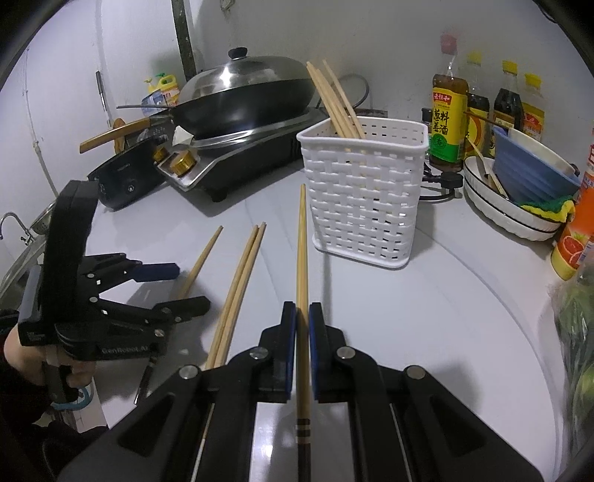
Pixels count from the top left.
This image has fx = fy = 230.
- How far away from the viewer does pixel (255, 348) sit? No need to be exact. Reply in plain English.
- The distance from the camera to pixel (255, 348) is 8 cm.
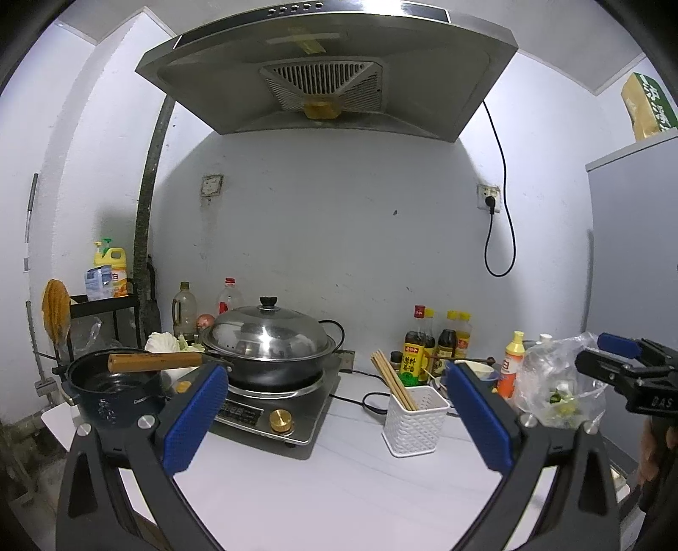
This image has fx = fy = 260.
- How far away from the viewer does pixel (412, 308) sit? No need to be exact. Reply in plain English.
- The distance from the camera to pixel (412, 308) is 82 cm.
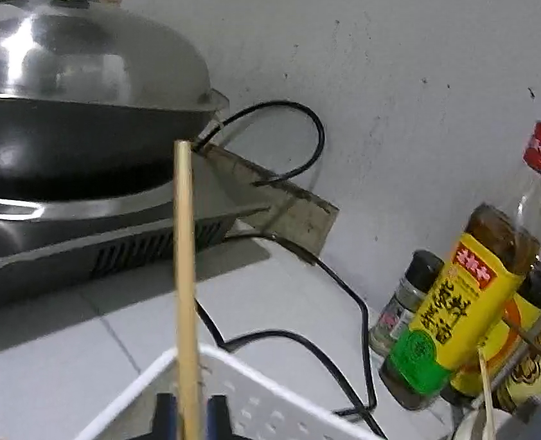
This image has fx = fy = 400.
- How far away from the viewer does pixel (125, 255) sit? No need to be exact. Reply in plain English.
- The distance from the camera to pixel (125, 255) is 31 cm.
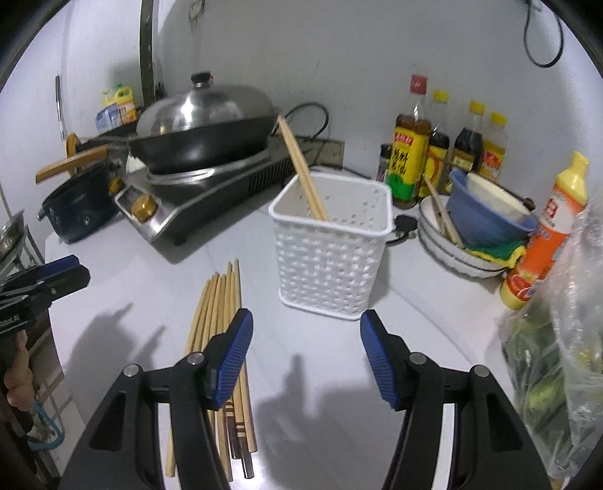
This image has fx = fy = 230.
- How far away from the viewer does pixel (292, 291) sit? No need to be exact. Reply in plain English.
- The distance from the camera to pixel (292, 291) is 24 cm.
